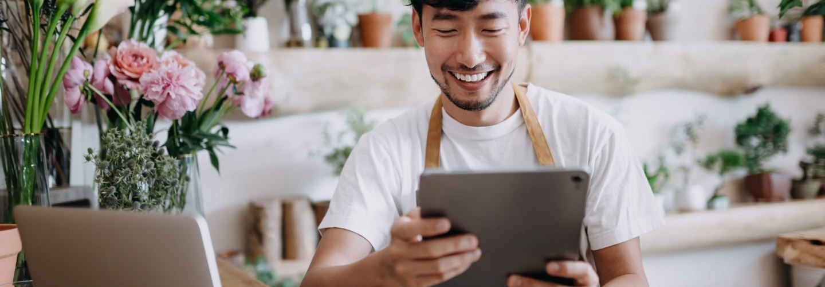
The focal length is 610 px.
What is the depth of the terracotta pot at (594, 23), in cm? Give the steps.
Edges: (567, 23), (614, 23)
True size: about 22.6 cm
Size in pixels = 614 - 567 = 47 px
Distance = focal length * true size / size in pixels = 610 * 22.6 / 47 = 293.3 cm
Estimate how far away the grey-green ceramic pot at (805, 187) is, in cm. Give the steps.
Edges: (791, 188), (824, 186)
True size: about 18.3 cm
Size in pixels = sqrt((824 - 791)^2 + (188 - 186)^2) = 33 px
Distance = focal length * true size / size in pixels = 610 * 18.3 / 33 = 338.3 cm
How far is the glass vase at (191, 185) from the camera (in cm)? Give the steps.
Edges: (190, 153), (191, 213)
True size: about 13.8 cm
Size in pixels = sqrt((191 - 190)^2 + (213 - 153)^2) = 60 px
Distance = focal length * true size / size in pixels = 610 * 13.8 / 60 = 140.3 cm
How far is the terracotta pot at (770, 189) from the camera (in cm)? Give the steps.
Edges: (745, 185), (791, 185)
True size: about 24.5 cm
Size in pixels = 791 - 745 = 46 px
Distance = focal length * true size / size in pixels = 610 * 24.5 / 46 = 324.9 cm
